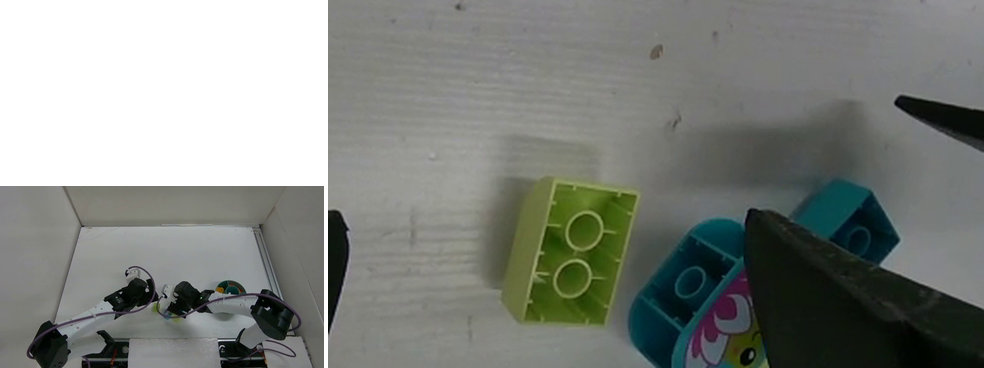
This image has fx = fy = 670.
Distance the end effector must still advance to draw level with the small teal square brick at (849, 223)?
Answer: Approximately 0.061 meters.
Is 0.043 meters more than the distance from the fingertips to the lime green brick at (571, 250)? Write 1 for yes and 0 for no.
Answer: 0
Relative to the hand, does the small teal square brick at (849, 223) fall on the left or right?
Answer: right
